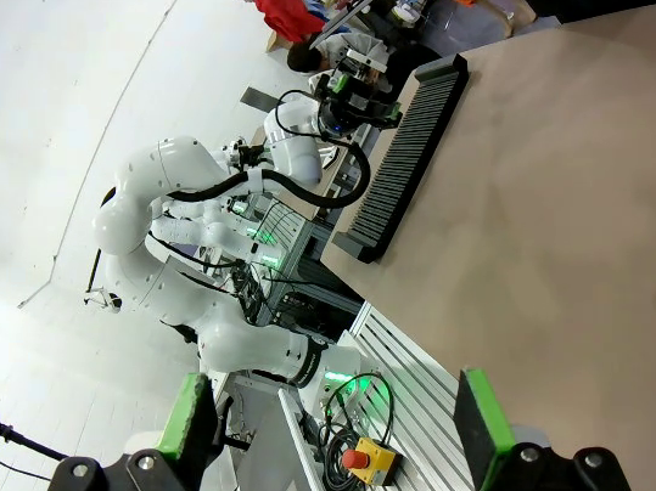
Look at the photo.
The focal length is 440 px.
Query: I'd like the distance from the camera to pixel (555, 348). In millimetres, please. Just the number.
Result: 424
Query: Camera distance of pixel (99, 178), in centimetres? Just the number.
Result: 482.1
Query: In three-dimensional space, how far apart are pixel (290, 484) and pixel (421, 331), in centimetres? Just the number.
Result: 60.1
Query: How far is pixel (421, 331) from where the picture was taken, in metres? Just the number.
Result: 0.657
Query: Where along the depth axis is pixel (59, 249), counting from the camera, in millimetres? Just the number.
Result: 4829
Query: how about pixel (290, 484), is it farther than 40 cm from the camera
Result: Yes
